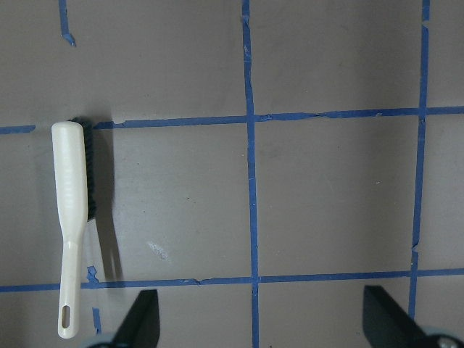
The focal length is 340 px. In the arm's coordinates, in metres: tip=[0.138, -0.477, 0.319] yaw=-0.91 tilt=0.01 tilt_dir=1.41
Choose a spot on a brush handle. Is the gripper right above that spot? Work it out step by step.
Brush handle: at (69, 286)
Spot straight below the gripper: (244, 191)
Gap right in the image ≈ -0.225 m
Gap up in the image ≈ -0.106 m
Image right, in the arm's axes = (cos(yaw), sin(yaw)) = (cos(-0.91), sin(-0.91)) = (0.614, -0.790)
Image up, in the arm's axes = (-sin(yaw), cos(yaw)) = (0.790, 0.614)
Move = gap right × image right + gap up × image up = -0.225 × (0.614, -0.790) + (-0.106) × (0.790, 0.614) = (-0.222, 0.113) m
New position = tip + move = (0.138, -0.477) + (-0.222, 0.113) = (-0.084, -0.364) m
Length of the move = √((-0.222)² + 0.113²) = 0.249 m
Lined up (within 0.02 m)? 0.249 ≥ 0.02, so no
